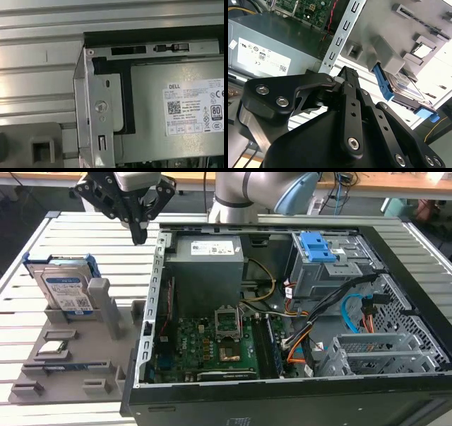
- Where along the depth axis is pixel (210, 60), counting from the camera?
(A) 66 millimetres
(B) 126 millimetres
(C) 242 millimetres
- (C)
- How far off is pixel (144, 4) from whoever took this picture?
(A) 1884 millimetres
(B) 883 millimetres
(C) 414 millimetres
(D) 4022 millimetres
- (C)
- Of the two, pixel (223, 8) and pixel (209, 165), which one is farther back?
(A) pixel (209, 165)
(B) pixel (223, 8)
- (B)
- At what distance from the camera does pixel (83, 138) appear?
(A) 689 millimetres
(B) 1317 millimetres
(C) 360 millimetres
- (C)
